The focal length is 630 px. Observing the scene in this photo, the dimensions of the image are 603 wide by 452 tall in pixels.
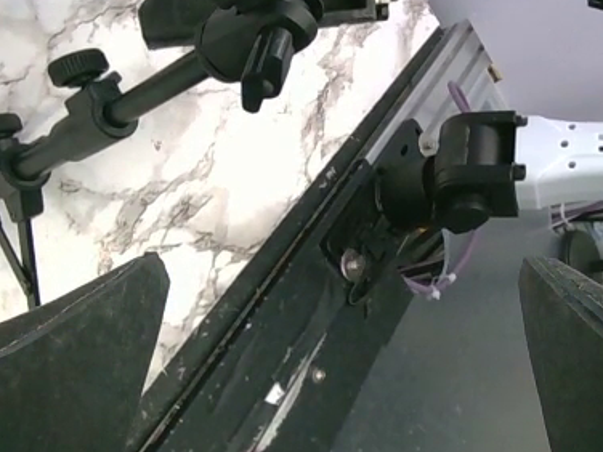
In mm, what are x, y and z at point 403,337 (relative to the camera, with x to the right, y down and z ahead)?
(95, 103, 579)

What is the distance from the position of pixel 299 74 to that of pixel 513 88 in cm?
37.3

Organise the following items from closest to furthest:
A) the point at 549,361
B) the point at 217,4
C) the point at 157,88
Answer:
the point at 549,361 < the point at 217,4 < the point at 157,88

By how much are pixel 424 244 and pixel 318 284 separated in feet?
0.486

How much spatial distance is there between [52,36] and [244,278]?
0.674 ft

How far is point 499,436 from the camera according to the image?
656mm

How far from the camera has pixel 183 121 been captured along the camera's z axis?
45.7cm

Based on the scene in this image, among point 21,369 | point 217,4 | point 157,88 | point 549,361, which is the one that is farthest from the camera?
point 157,88

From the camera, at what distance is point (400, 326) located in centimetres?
57.8

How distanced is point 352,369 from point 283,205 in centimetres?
14.8

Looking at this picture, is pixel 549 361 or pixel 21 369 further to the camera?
pixel 549 361

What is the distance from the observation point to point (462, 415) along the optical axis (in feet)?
2.034

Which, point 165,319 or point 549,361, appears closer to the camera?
point 549,361

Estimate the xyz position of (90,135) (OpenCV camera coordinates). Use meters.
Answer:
(-0.085, -0.037, 0.265)

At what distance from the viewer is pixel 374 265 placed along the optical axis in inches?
22.04

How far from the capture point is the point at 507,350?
2.287ft

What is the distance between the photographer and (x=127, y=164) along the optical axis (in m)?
0.423

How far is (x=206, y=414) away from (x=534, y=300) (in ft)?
1.117

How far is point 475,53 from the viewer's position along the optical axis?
0.763 metres

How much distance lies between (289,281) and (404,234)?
14.2 cm

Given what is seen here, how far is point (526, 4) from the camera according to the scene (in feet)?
2.304

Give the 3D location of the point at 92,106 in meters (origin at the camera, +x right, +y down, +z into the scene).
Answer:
(-0.081, -0.047, 0.254)

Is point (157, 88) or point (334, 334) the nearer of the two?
point (157, 88)
